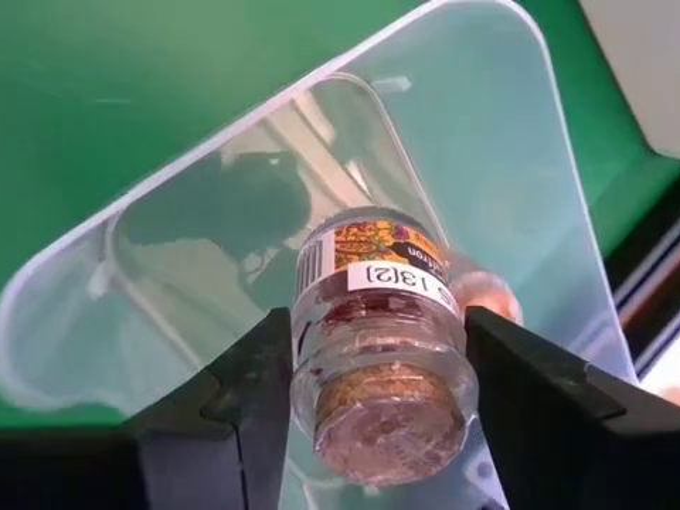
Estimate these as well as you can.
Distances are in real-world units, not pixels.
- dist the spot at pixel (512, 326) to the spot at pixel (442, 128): 123 mm
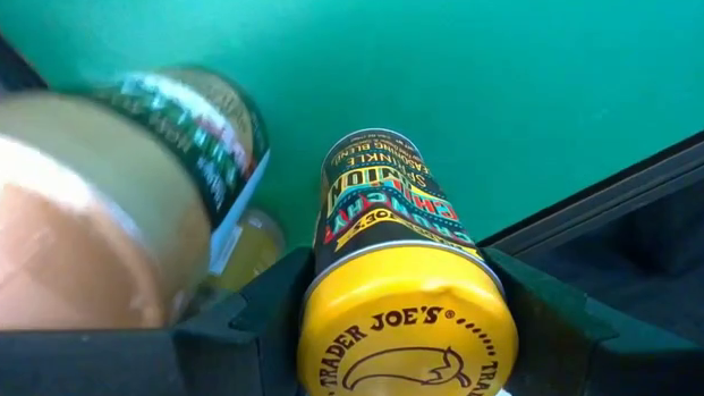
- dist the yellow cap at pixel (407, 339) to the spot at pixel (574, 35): 149 mm
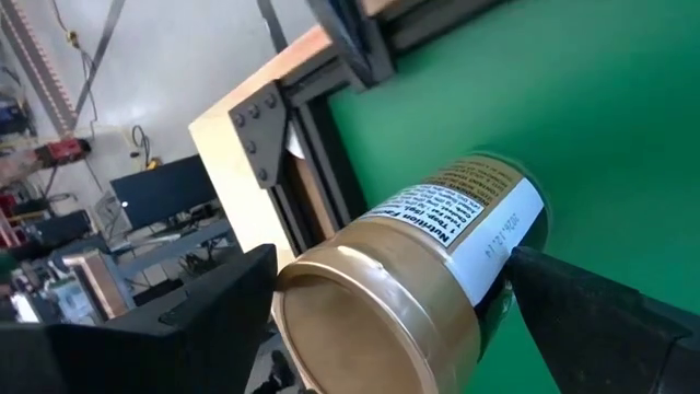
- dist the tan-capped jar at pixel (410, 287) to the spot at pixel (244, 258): 44 mm
